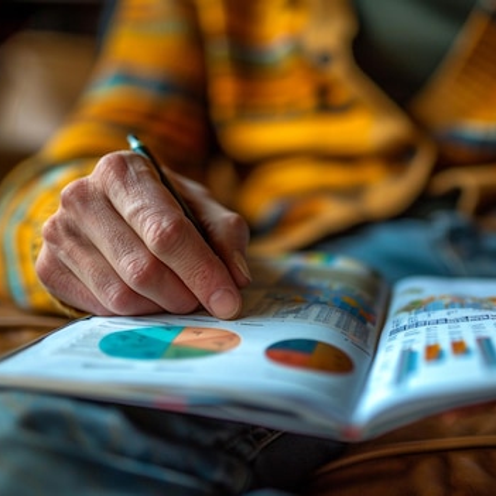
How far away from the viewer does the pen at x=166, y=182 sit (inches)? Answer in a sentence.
Seen from the camera, the pen at x=166, y=182 lies at a depth of 19.4 inches.
